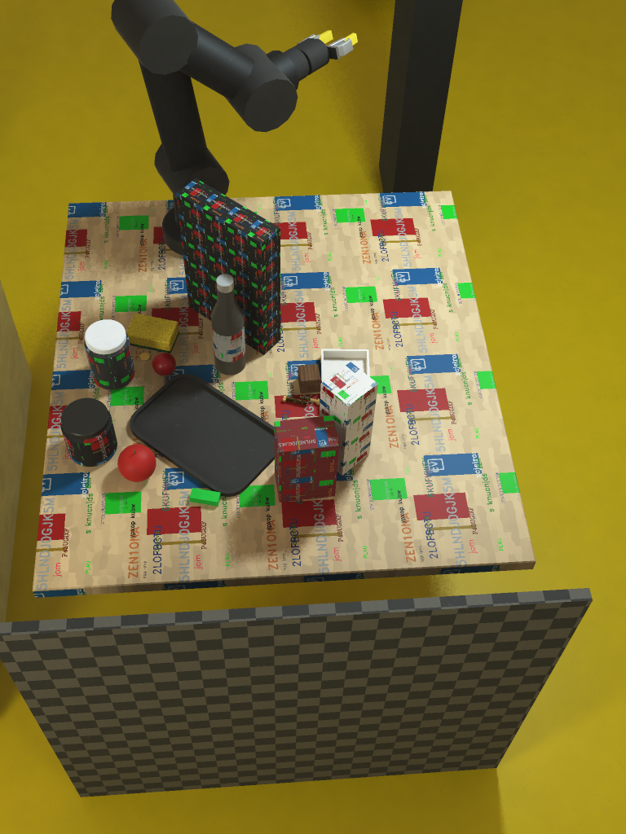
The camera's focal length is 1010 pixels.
Query: depth of point (381, 753)
a. 7 feet
b. 4 feet
Result: a
Query: depth of the sponge at (152, 333)
a. 2 feet
b. 4 feet
c. 6 feet
d. 1 foot
Result: c
Query: depth of the box at (306, 458)
Roughly is fine.
Result: 5 feet
